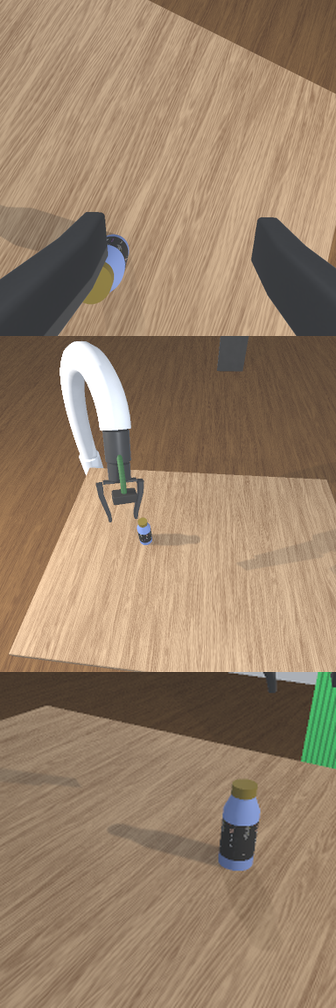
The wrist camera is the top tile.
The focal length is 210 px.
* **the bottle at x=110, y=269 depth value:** 185mm
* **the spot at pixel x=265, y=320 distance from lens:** 293mm
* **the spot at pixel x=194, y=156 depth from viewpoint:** 316mm
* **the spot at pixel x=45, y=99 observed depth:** 302mm
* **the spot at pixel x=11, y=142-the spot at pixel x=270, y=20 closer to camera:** the spot at pixel x=11, y=142
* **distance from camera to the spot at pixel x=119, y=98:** 315mm
